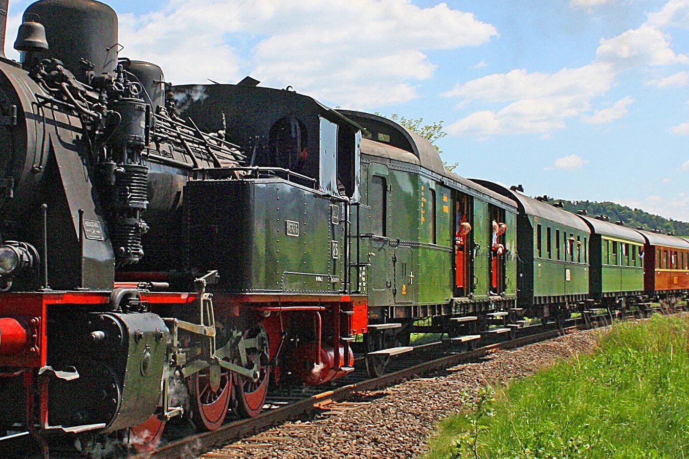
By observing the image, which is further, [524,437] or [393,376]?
[393,376]

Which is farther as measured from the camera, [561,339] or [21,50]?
[561,339]

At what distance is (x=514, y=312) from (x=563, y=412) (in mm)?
11322

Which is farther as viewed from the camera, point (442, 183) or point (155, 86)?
point (442, 183)

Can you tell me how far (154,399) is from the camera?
270 inches

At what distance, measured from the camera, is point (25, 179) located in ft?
21.5

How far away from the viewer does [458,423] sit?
30.2 feet

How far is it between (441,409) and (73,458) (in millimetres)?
4364

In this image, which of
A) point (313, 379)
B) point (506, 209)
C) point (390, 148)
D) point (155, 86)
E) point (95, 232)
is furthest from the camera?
point (506, 209)

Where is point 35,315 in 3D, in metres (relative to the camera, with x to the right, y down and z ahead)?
(-1.89, 0.53, 6.15)

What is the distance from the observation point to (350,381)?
13.2 metres

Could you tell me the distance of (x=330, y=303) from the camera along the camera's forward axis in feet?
33.9

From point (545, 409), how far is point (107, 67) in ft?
17.1

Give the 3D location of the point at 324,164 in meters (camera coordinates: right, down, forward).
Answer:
(-0.21, -0.65, 10.09)

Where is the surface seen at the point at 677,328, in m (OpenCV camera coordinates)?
(5.92, 1.75, 18.40)

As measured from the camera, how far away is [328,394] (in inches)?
427

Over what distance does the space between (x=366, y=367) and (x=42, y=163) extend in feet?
25.6

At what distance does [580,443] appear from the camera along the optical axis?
23.0ft

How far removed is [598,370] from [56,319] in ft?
26.3

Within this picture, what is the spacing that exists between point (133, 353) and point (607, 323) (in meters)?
22.4

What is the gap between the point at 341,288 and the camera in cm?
1055

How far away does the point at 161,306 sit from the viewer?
24.7 feet

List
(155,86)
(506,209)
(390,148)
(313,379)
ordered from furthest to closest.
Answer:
1. (506,209)
2. (390,148)
3. (313,379)
4. (155,86)
